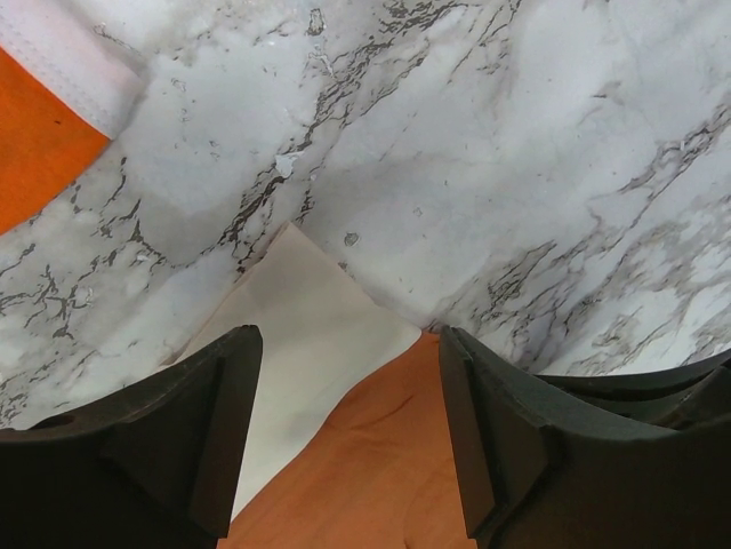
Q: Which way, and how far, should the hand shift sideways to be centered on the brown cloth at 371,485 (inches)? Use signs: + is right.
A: 0.3
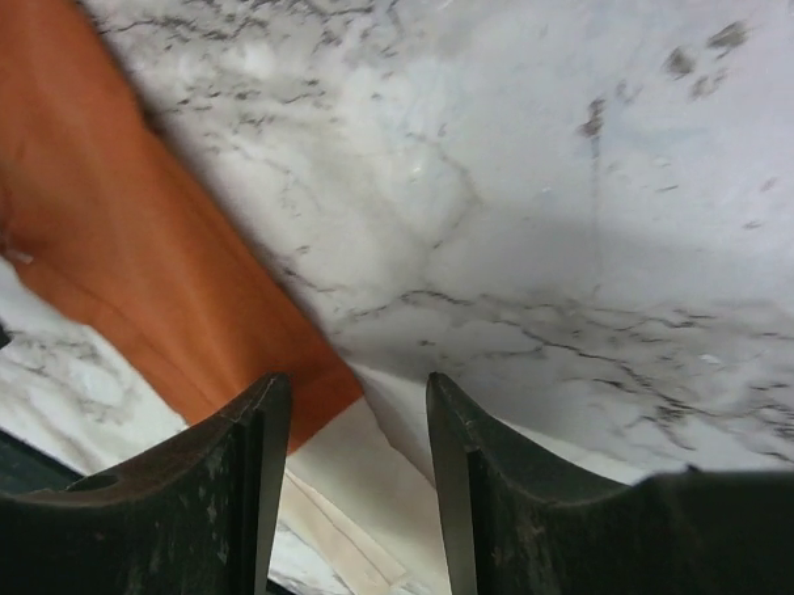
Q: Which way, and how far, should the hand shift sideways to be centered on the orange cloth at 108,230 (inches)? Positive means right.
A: -3.1
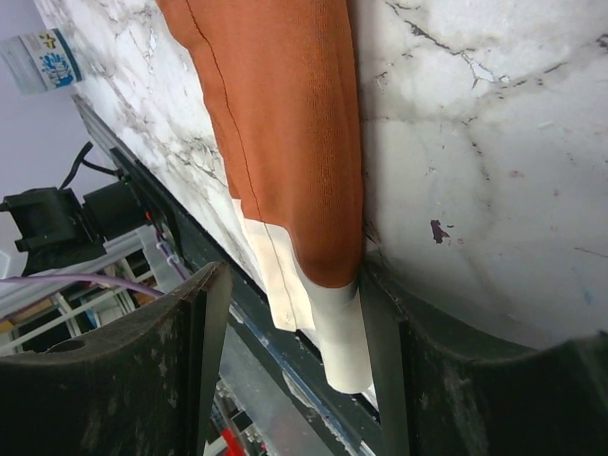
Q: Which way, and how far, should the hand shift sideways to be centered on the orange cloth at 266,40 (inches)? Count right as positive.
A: -0.2
